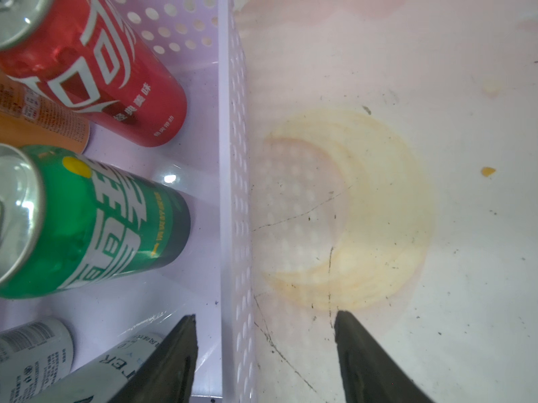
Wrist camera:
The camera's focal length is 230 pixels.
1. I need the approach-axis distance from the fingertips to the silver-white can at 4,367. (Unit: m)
Looks like 0.026 m.
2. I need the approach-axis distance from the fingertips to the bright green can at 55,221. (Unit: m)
Looks like 0.016 m.
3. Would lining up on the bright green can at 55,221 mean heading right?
no
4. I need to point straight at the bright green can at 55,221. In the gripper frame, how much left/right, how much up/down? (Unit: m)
Shift 0.087 m left and 0.037 m up.
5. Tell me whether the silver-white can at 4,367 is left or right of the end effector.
My answer: left.
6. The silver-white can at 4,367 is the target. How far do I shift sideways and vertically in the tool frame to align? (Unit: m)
It's 0.179 m left and 0.079 m down.
